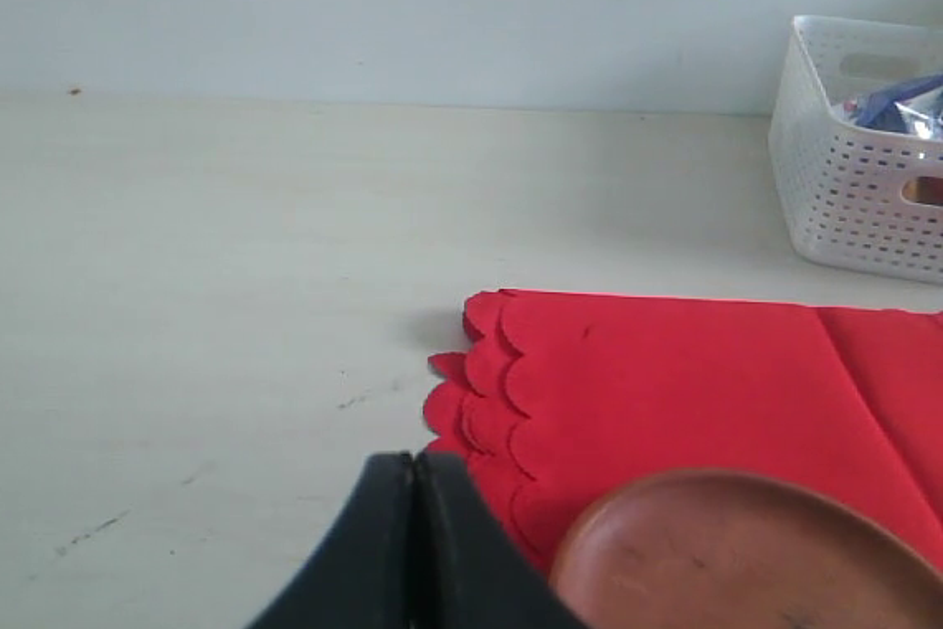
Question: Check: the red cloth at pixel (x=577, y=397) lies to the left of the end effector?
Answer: no

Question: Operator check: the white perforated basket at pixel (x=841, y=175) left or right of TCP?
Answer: right

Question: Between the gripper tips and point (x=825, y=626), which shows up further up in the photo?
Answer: the gripper tips

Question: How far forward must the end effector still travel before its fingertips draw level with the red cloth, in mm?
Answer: 228

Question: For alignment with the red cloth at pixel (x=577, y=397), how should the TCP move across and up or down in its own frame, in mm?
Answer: 73 right, then 101 down

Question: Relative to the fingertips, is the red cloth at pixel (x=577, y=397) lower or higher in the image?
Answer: higher

